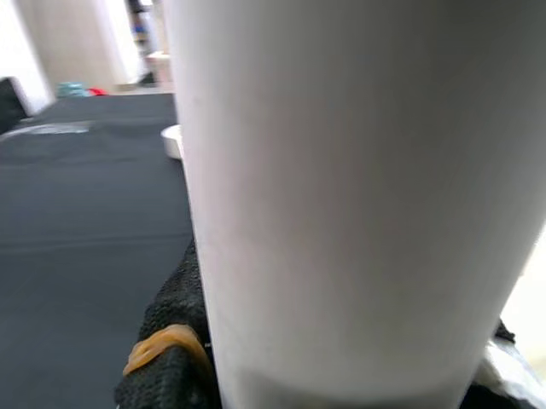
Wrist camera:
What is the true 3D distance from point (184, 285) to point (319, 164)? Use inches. 1.6 in.
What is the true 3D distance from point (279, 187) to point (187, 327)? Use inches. 1.3 in.
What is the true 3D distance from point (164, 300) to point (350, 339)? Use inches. 1.3 in.
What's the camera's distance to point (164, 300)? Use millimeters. 64 mm.
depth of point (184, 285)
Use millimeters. 67 mm.
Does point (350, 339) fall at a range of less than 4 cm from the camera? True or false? False.
